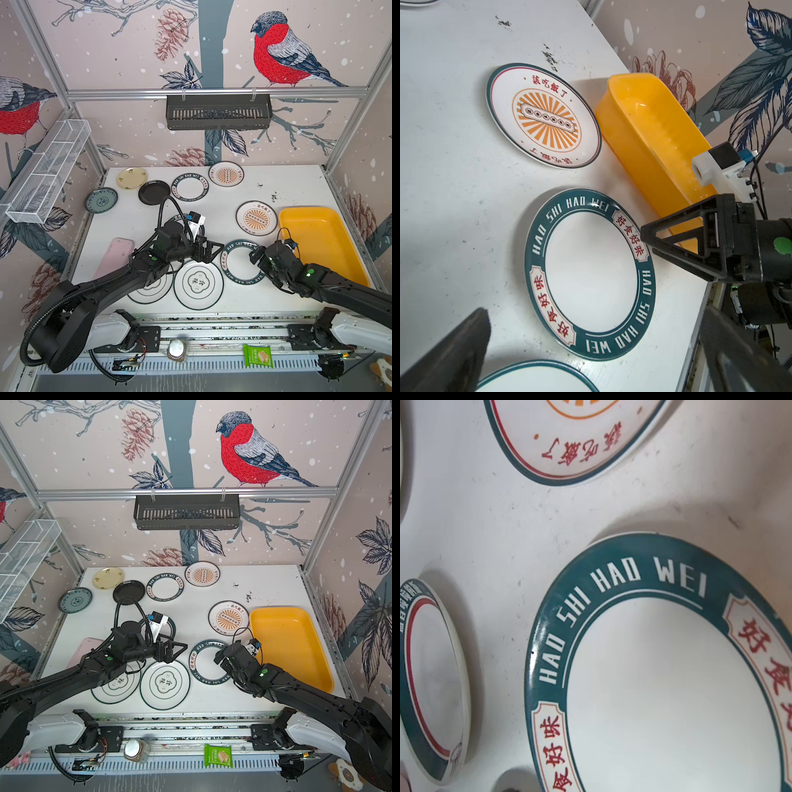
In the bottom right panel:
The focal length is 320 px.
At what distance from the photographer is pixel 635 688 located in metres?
0.174

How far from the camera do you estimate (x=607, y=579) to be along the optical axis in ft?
0.560

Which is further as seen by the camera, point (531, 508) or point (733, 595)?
point (531, 508)

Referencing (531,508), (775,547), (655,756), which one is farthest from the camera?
(531,508)

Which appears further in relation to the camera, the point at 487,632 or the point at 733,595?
the point at 487,632

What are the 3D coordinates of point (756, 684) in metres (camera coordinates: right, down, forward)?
(0.063, 0.033, 0.116)

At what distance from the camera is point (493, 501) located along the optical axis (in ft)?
0.903

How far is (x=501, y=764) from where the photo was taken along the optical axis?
0.957 feet

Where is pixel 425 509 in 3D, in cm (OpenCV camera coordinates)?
(-15.5, -7.5, 37.3)

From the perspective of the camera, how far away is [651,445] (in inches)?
6.32

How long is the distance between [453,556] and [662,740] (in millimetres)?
252

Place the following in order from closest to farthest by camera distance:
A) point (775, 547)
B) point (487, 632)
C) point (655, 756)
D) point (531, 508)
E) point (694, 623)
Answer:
point (775, 547) → point (694, 623) → point (655, 756) → point (531, 508) → point (487, 632)

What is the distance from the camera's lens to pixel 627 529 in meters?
0.176

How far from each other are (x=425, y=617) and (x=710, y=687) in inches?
12.38

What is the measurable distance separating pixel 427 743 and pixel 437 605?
0.497 feet

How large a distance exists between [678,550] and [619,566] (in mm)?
38

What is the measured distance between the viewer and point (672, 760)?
0.512 ft

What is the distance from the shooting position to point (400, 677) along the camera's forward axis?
16.50 inches

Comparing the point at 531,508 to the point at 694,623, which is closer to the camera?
the point at 694,623

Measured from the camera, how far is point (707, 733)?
13.9 centimetres

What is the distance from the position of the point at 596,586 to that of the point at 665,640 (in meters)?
0.046

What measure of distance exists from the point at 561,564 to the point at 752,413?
5.36 inches

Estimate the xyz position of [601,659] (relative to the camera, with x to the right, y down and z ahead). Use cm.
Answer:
(0.4, 3.4, 19.2)
